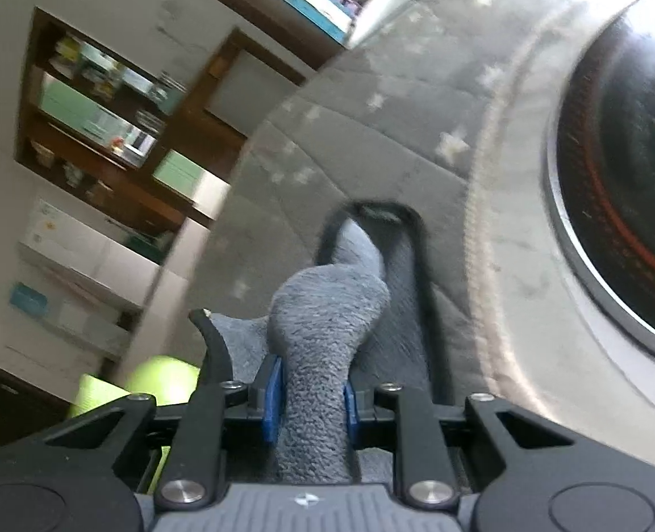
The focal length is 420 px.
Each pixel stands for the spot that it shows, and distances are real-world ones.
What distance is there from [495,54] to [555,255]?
0.160 metres

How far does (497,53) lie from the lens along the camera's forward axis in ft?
0.764

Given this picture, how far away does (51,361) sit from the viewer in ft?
11.216

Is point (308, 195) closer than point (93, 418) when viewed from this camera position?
No

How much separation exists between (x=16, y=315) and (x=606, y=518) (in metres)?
4.433

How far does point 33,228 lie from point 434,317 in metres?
4.136

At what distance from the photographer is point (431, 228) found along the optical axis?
0.211 m

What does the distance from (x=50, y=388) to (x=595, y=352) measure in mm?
4450

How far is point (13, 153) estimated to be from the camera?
3230 millimetres

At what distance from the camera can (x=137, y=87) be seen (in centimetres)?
265.0

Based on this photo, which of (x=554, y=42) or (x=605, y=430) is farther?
(x=554, y=42)

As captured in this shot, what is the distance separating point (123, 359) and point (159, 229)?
1.278 metres

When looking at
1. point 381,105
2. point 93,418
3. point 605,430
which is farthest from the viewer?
point 381,105

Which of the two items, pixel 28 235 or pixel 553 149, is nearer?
pixel 553 149

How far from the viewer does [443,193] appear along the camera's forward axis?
21.6 centimetres

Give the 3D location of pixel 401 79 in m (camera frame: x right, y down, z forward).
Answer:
(0.062, -0.153, 0.321)

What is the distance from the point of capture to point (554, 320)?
135 millimetres

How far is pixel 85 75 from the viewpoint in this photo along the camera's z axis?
8.486 ft

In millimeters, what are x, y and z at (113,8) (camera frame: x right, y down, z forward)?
(-1257, -1547, 1943)

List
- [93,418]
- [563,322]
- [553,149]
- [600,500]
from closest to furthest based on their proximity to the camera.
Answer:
1. [600,500]
2. [93,418]
3. [563,322]
4. [553,149]

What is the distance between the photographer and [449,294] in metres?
0.181

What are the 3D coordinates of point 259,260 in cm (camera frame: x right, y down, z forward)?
(-5.9, -0.5, 36.6)

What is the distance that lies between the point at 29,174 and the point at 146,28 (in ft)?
7.835
